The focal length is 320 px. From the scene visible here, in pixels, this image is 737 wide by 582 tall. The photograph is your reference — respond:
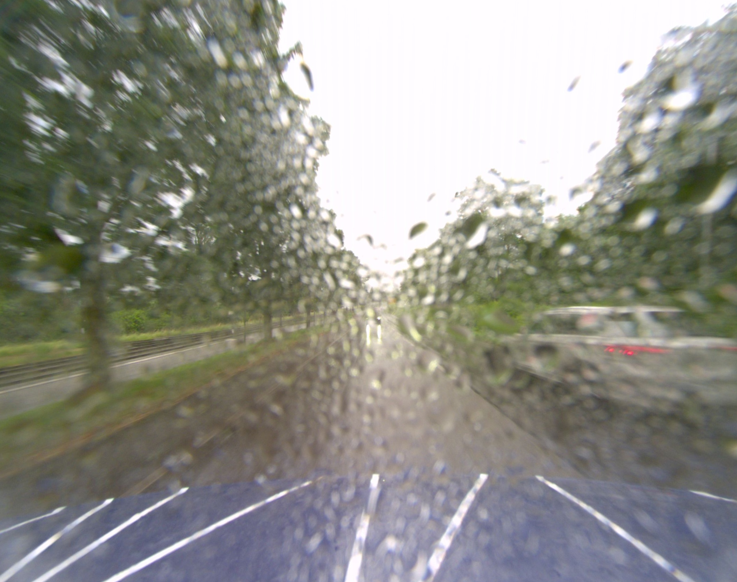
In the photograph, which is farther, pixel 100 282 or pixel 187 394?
pixel 100 282

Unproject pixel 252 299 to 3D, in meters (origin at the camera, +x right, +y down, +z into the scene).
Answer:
(-5.29, 0.43, 14.80)

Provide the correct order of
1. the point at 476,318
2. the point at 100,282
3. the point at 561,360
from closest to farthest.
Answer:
the point at 561,360 < the point at 100,282 < the point at 476,318

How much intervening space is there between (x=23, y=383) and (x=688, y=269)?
103 feet

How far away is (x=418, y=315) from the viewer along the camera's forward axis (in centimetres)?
4653

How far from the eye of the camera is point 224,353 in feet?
70.4

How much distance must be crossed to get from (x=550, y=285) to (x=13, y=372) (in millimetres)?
33646

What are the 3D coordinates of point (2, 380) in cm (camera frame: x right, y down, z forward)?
(-1823, 449, 1614)

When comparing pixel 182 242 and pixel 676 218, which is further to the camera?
pixel 676 218

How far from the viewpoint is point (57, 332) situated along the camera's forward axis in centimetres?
4320

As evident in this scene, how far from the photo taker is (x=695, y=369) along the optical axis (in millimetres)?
2843

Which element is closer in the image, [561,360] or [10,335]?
[561,360]

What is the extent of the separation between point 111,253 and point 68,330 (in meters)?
46.2

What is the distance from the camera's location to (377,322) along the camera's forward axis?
39.8 meters

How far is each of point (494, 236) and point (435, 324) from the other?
16665 mm

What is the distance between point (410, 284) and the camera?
79.4 metres

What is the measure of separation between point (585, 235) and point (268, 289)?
20527 millimetres

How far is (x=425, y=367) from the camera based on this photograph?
9.07 m

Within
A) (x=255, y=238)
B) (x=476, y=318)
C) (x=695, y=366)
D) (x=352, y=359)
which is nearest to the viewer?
(x=695, y=366)

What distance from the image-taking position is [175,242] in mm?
7766

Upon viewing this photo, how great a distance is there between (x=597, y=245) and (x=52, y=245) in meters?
26.7

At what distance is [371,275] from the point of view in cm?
6306

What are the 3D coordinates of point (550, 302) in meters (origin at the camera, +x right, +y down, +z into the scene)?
(13.53, 0.91, 23.32)
